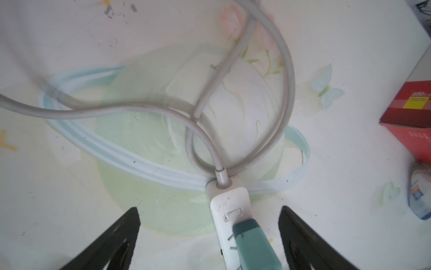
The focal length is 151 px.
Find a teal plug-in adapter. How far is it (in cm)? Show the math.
Location: (252, 245)
Endpoints: (237, 251), (270, 243)
Size in pixels = sqrt((270 - 237)**2 + (251 - 243)**2) = 34 px
True size ~ 2.9 cm
Distance = focal length * true size / size in pixels = 151 * 2.9 / 34 = 12.9 cm
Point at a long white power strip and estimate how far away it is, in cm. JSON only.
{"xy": [217, 205], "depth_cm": 14.7}
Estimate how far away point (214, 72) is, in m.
0.149
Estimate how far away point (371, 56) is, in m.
0.179
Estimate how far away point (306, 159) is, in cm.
18.8
